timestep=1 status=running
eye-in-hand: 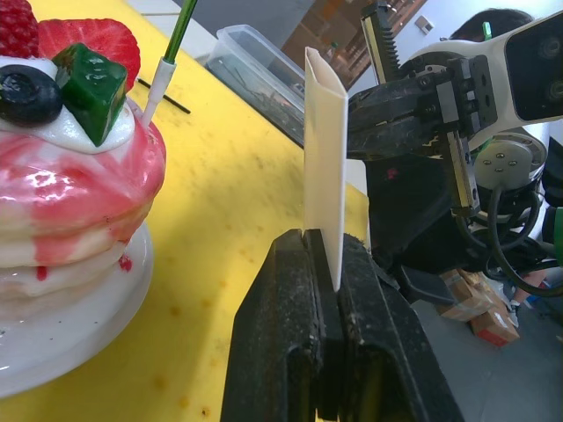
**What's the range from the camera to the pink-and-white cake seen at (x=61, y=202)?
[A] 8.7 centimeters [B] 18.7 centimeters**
A

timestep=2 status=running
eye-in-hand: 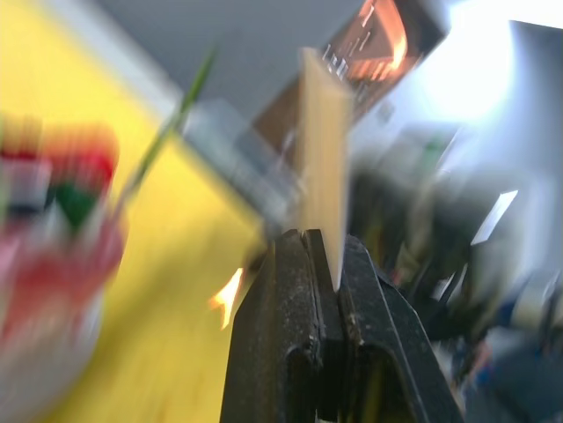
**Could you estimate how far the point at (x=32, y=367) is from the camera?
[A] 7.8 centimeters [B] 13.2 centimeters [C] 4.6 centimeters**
B

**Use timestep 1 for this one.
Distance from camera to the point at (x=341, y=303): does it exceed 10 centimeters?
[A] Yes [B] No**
B

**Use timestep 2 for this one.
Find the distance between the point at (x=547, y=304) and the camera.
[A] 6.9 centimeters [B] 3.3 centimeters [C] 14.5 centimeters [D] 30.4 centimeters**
D

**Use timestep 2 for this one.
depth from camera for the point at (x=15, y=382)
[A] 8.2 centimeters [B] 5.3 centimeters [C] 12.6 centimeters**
C

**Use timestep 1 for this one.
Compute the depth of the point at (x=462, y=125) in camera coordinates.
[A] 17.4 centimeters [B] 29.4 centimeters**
A

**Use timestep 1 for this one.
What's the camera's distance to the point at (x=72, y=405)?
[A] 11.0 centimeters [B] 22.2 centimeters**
A

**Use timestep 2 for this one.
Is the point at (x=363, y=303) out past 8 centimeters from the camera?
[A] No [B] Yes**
A

